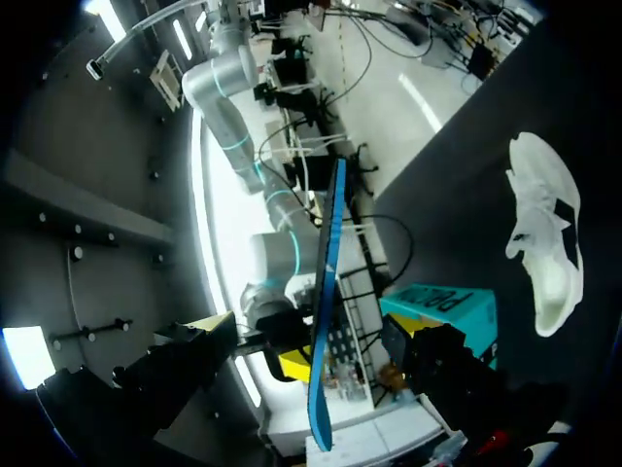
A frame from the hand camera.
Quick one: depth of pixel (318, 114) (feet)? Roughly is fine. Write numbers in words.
Ten feet

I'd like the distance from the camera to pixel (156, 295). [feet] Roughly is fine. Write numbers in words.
Seven feet

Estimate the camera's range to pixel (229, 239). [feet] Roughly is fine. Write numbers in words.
Ten feet

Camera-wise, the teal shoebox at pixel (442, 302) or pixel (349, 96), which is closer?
The teal shoebox at pixel (442, 302)

